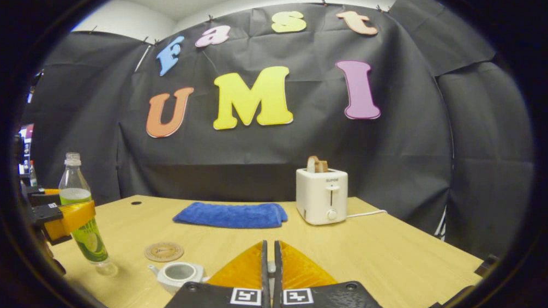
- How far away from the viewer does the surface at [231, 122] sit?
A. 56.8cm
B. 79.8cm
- B
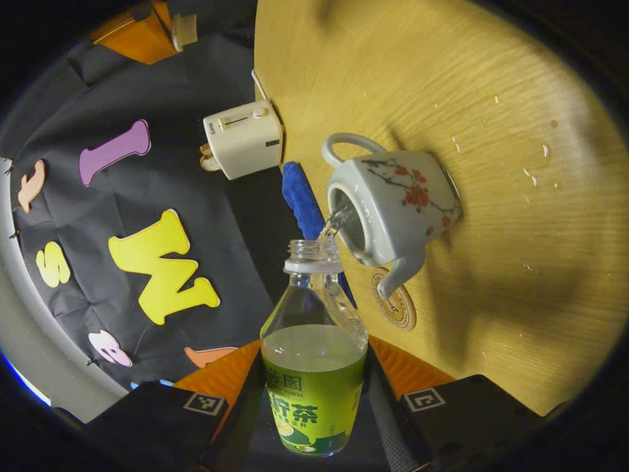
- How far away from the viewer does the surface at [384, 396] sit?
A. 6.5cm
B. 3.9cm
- A
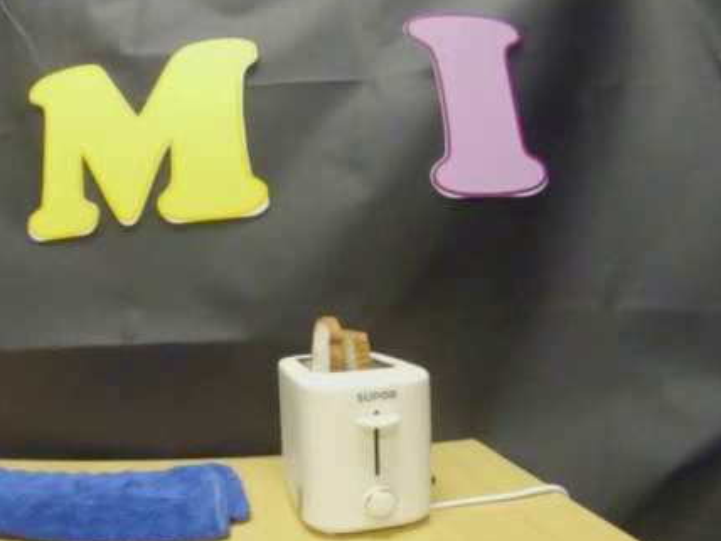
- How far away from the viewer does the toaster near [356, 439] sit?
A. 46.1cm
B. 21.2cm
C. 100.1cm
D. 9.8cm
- A
